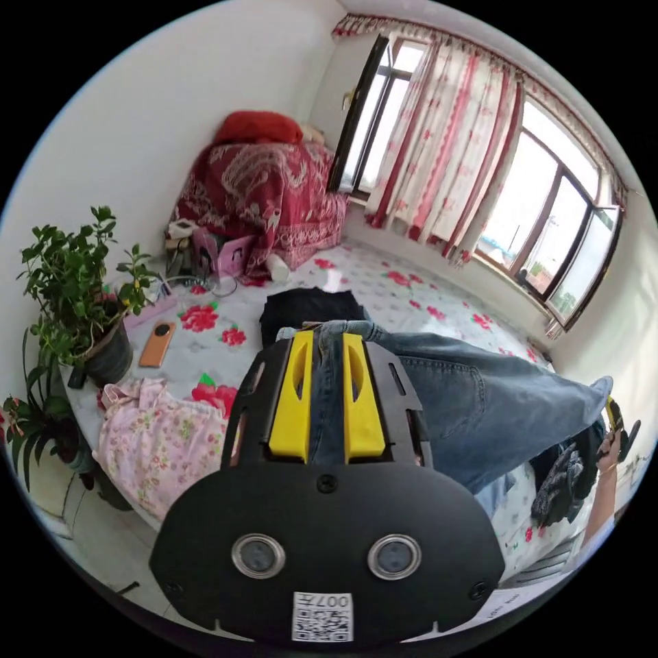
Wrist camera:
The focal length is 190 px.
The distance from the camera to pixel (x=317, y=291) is 1.07 metres.
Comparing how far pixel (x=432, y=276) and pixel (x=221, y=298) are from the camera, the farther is pixel (x=432, y=276).
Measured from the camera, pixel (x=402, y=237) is 2.17 metres away.
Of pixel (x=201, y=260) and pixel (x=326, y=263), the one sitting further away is pixel (x=326, y=263).
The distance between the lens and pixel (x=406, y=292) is 1.75 metres.
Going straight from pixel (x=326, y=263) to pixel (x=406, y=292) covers 0.80 metres.
